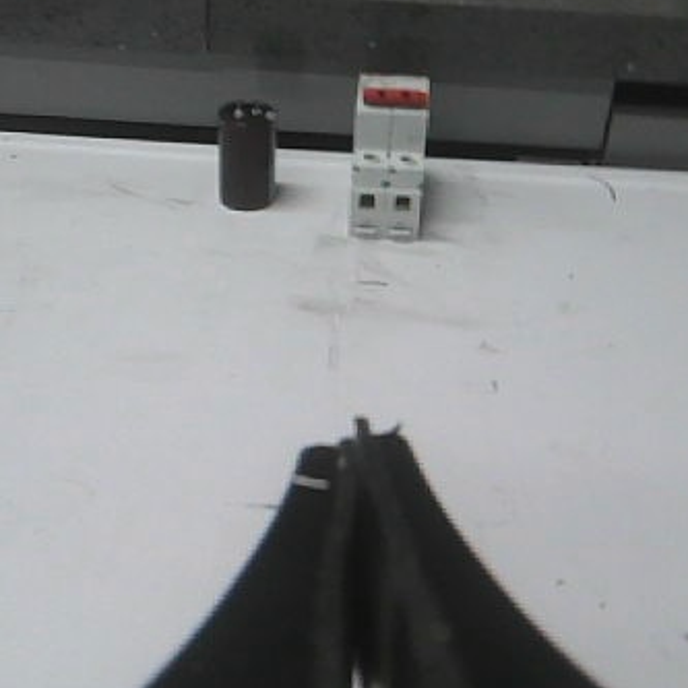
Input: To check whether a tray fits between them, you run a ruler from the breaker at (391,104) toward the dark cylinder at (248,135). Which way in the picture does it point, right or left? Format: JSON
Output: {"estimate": "left"}
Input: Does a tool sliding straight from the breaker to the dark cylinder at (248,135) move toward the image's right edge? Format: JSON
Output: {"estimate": "no"}
